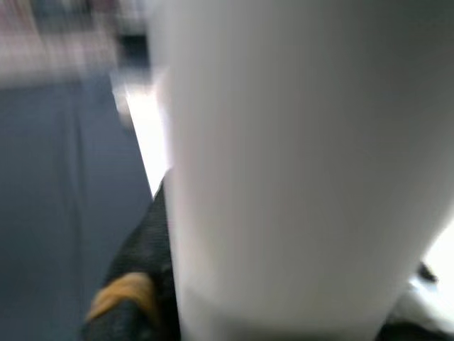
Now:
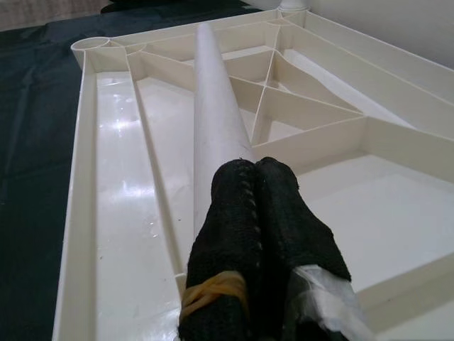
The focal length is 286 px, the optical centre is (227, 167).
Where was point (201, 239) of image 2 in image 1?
on the gripper
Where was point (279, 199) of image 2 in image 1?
on the gripper
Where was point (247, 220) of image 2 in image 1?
on the gripper
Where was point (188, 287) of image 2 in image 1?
on the gripper
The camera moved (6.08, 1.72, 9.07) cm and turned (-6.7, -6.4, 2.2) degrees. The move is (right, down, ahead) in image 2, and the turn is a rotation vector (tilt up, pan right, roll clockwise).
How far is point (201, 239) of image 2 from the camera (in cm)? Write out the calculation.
Match in image 1: it moves with the camera, so can't triangulate
Estimated depth ≈ 6.4 cm
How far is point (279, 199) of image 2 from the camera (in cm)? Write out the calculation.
Match in image 1: it moves with the camera, so can't triangulate
Estimated depth ≈ 6.9 cm
